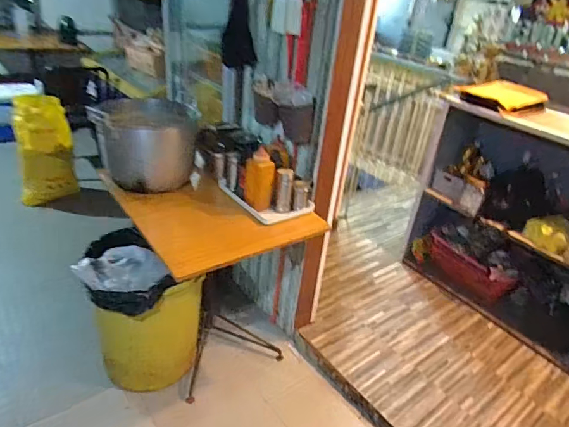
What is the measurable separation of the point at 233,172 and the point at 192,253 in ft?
1.234

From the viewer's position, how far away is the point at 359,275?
2.254 m

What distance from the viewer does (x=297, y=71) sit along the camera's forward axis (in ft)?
4.847

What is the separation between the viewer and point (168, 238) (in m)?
1.412

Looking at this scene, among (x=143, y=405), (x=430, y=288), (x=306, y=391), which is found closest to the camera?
(x=143, y=405)

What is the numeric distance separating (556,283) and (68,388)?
84.30 inches

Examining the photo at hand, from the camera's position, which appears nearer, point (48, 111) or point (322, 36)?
point (322, 36)

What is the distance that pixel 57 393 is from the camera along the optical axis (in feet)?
5.425

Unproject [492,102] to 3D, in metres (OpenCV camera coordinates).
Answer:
(0.944, -0.503, 1.870)

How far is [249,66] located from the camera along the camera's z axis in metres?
1.693

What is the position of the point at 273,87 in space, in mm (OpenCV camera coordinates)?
(-36, -435, 1440)

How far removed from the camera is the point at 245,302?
2.231 meters

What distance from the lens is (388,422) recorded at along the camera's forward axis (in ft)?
5.262

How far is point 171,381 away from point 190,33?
5.465 ft

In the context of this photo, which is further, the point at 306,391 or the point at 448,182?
the point at 448,182

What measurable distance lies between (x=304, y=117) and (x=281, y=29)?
315 mm

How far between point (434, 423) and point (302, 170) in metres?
1.105

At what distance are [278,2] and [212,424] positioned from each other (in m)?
1.538

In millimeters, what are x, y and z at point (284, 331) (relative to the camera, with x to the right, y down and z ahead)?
(1, 548, 1949)

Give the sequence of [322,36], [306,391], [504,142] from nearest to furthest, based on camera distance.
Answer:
[322,36], [306,391], [504,142]

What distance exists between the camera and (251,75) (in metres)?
1.701

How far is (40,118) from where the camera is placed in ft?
7.709

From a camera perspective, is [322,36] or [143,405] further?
[143,405]
